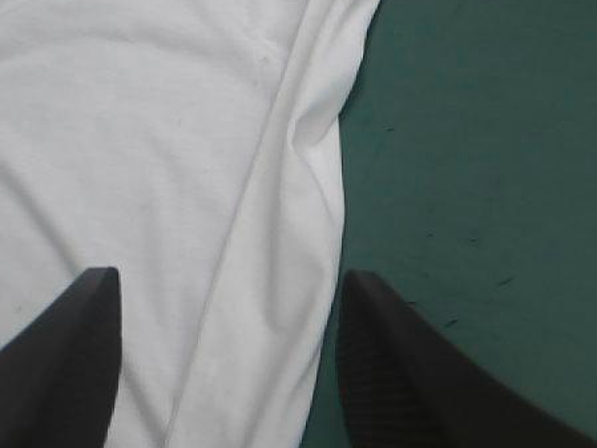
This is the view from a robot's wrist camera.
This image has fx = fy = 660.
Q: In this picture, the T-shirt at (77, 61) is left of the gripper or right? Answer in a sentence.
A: Relative to the end effector, the T-shirt at (77, 61) falls on the left.
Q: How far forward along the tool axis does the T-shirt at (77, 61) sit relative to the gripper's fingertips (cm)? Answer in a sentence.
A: The along-axis distance from the fingertips to the T-shirt at (77, 61) works out to 28.6 cm.
